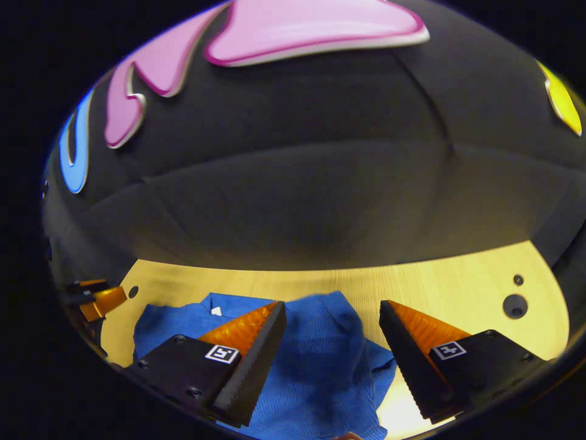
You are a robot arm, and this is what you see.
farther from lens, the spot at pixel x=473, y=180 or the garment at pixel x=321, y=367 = The garment at pixel x=321, y=367.
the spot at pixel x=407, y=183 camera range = 0.161 m.
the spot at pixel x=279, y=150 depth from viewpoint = 0.160 m.
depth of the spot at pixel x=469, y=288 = 0.178 m.
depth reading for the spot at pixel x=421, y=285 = 0.221 m.
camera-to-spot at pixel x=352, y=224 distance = 0.218 m.
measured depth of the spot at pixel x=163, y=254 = 0.389 m.
